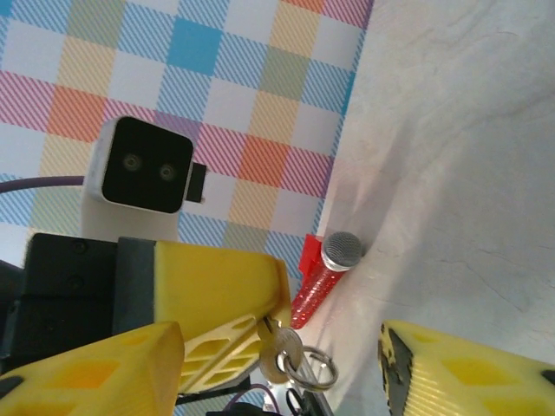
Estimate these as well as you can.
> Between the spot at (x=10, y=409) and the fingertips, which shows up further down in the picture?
the spot at (x=10, y=409)
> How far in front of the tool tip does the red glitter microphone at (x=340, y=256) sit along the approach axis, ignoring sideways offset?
approximately 279 mm
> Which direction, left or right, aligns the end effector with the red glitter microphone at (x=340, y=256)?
right
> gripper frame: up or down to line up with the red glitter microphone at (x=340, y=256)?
down
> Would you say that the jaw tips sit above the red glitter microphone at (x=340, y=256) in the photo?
no
